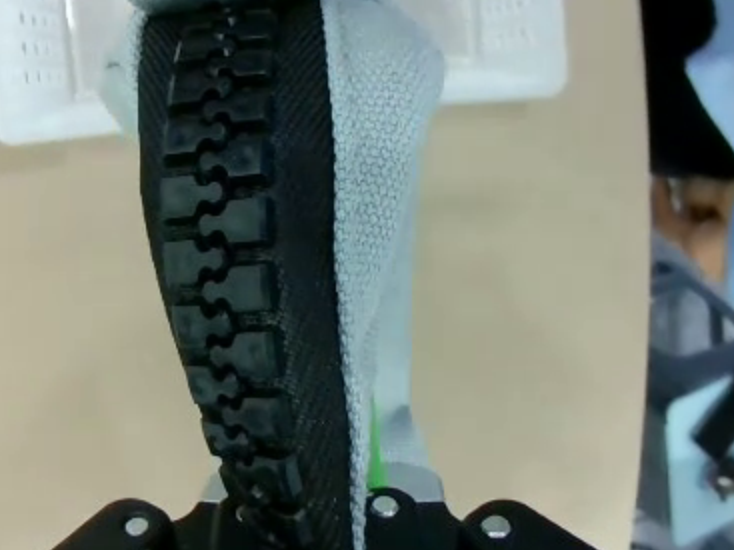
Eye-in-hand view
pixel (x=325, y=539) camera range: 3.3 inches.
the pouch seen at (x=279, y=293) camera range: 3.0 inches.
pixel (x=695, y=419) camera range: 36.4 inches.
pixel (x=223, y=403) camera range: 3.1 inches.
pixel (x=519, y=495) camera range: 15.0 inches.
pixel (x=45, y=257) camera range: 12.7 inches.
